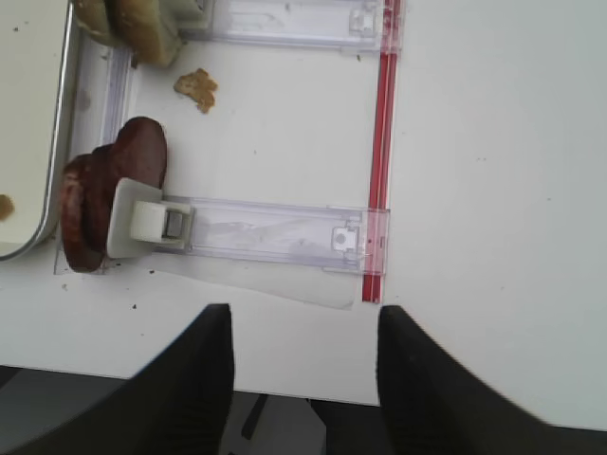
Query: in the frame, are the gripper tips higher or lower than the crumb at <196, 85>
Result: lower
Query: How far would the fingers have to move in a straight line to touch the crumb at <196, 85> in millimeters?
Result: roughly 207 mm
